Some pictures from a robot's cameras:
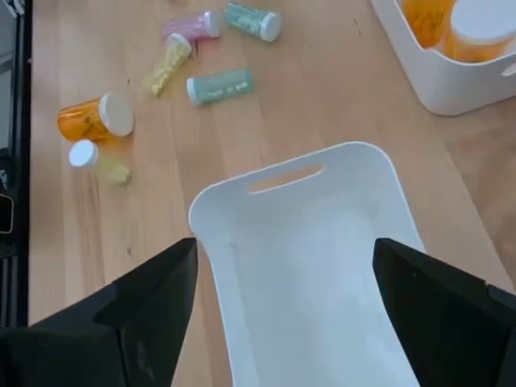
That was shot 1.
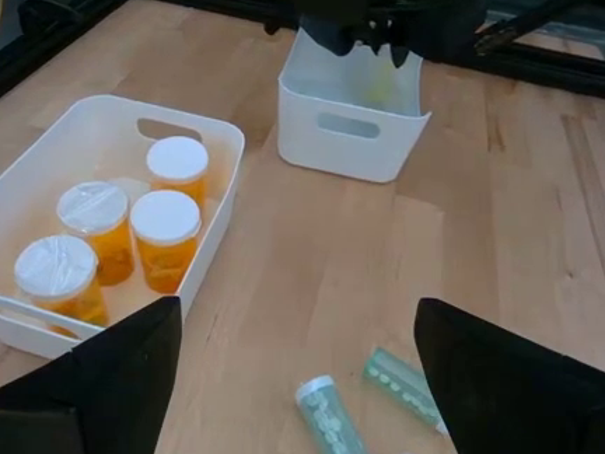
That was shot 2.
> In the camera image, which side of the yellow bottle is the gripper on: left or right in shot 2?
right
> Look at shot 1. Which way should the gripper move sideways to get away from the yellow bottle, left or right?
left
